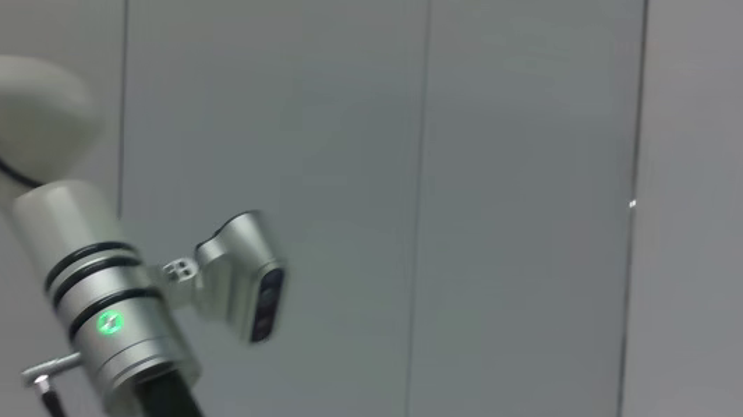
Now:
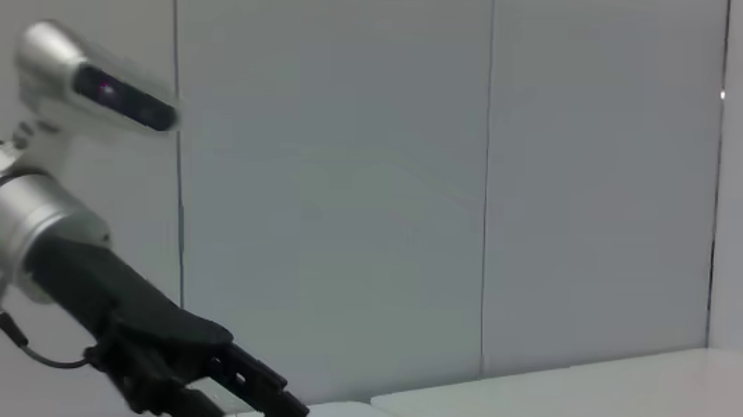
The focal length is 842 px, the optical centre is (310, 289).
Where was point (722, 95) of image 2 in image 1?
[633, 203]
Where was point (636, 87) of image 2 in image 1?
[555, 189]
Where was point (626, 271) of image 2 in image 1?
[544, 361]
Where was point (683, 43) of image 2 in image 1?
[599, 153]
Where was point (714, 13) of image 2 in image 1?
[627, 127]
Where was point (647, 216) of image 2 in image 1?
[564, 311]
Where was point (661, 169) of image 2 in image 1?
[577, 267]
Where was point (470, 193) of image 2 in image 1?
[400, 278]
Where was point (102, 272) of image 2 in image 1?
moved
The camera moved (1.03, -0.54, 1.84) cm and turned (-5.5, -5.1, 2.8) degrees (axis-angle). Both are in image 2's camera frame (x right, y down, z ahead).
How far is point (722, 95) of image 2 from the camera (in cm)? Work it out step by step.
Same point in image 1: (633, 203)
Lens distortion: small
With the camera's turn undone = (633, 203) rotated by (5.5, 5.1, -2.8) degrees = (721, 97)
Parallax in y = 97 - 95 = 2 px, too small to triangulate
Depth ≈ 119.4 cm
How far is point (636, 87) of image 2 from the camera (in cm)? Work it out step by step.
Same point in image 1: (555, 189)
Lens distortion: small
With the camera's turn undone = (555, 189) rotated by (5.5, 5.1, -2.8) degrees = (636, 87)
Parallax in x = 636 - 636 = 0 px, too small to triangulate
Depth ≈ 112.7 cm
